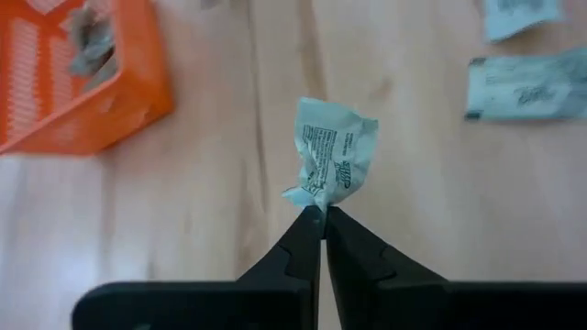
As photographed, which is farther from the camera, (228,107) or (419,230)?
(228,107)

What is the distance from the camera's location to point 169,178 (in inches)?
7.93

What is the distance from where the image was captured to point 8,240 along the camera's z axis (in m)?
0.24

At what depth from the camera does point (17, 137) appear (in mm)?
174

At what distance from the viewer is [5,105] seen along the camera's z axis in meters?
0.20

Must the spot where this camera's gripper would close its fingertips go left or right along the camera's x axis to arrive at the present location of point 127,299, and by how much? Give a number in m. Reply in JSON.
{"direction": "left", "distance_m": 0.030}

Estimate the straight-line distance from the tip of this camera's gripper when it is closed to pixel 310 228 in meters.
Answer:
0.03

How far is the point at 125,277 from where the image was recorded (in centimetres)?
19.2

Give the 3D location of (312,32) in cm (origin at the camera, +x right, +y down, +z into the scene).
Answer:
(1.0, -8.8, 19.3)

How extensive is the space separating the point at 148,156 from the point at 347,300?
0.19 metres

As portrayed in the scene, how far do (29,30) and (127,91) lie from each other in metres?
0.15

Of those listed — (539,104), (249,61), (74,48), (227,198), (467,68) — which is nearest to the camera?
(539,104)

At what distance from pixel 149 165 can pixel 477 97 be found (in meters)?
0.21

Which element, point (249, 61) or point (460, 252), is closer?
point (460, 252)

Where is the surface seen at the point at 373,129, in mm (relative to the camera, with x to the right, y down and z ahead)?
(30, -15, 116)

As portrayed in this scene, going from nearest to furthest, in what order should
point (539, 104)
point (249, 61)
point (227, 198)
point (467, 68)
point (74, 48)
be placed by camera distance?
1. point (539, 104)
2. point (467, 68)
3. point (227, 198)
4. point (249, 61)
5. point (74, 48)

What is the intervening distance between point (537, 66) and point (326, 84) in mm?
104

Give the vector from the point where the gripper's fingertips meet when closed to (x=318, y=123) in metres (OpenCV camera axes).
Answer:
(-0.001, -0.036, 0.005)

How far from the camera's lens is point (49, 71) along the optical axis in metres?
0.24

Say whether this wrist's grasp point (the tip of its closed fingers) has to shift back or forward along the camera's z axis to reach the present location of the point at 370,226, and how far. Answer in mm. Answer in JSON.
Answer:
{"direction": "forward", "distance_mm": 41}

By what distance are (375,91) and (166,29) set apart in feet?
0.60

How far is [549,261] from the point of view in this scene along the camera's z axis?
123 mm

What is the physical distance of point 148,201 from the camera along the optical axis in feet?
0.66

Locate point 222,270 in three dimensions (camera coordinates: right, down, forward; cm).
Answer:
(-4.3, 5.9, 17.1)

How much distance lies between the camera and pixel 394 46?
0.563ft

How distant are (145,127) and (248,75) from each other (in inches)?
3.48

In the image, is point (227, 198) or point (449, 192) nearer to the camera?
point (449, 192)
